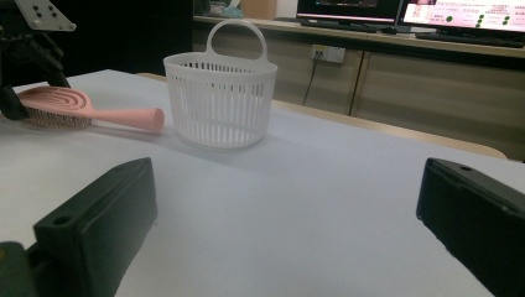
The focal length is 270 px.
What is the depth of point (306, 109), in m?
0.541
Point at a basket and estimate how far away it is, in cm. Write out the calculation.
Location: (221, 98)
Endpoints: (170, 94), (275, 77)
Apparent span = √((275 − 170)² + (94 − 77)²) = 106 px
True span ≈ 12.7 cm
Distance = focal length × true span / apparent span = 270 × 12.7 / 106 = 32.3 cm
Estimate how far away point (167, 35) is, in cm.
132.1
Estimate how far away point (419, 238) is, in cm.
21.8
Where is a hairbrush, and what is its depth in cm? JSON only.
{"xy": [93, 111], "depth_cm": 34.1}
